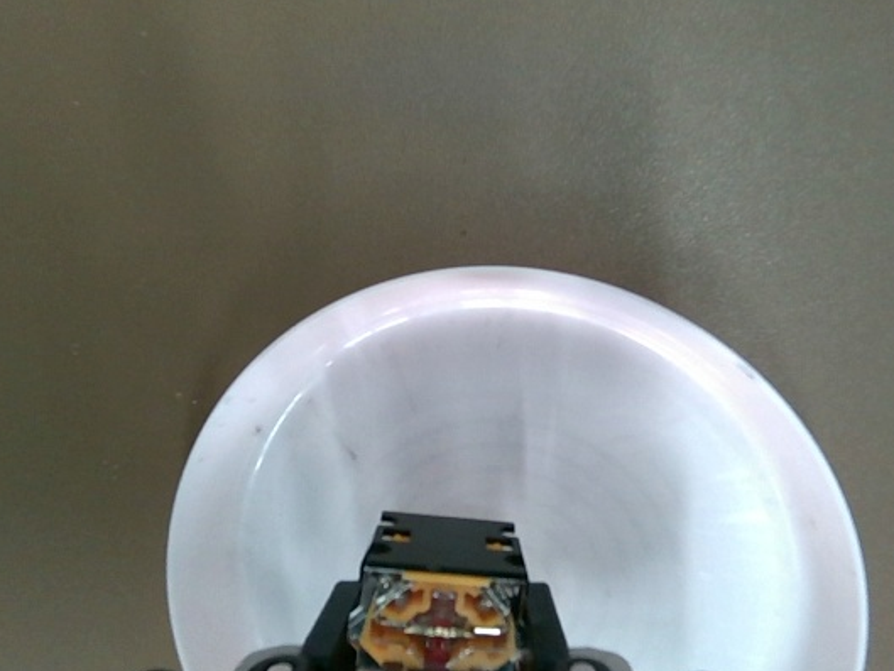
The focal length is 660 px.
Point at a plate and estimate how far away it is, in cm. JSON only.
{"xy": [551, 403], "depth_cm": 17.4}
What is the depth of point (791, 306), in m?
0.17
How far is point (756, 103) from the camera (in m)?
0.16
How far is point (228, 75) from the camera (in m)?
0.18
